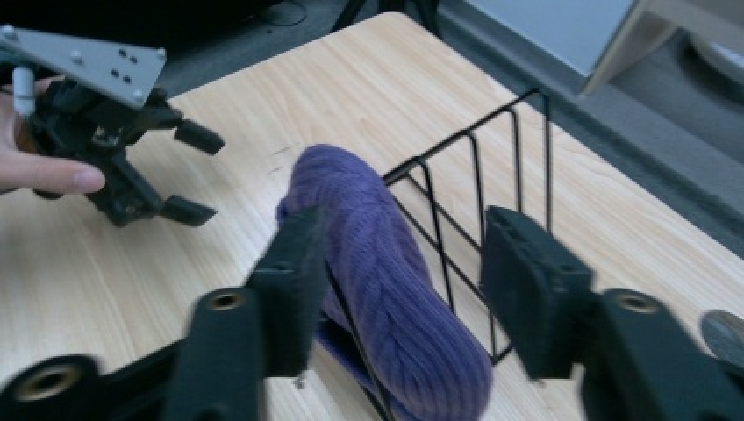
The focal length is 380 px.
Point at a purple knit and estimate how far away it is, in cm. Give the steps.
Location: (430, 363)
Opposite edges: (350, 308), (424, 264)
Apparent size = √((424 − 350)² + (308 − 264)²) = 86 px
Physical size ≈ 3.6 cm
Distance = focal length × physical size ÷ apparent size = 380 × 3.6 ÷ 86 = 15.9 cm
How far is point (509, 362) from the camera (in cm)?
30.2
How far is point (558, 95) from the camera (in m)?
1.36
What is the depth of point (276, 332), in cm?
7.4
